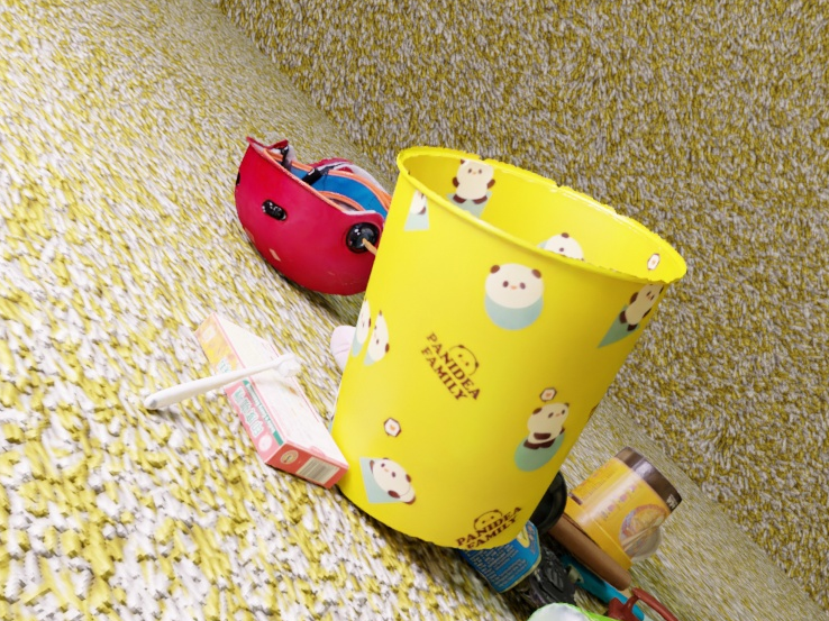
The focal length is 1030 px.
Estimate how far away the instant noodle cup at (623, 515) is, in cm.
124.6
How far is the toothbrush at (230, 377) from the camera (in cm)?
73.9
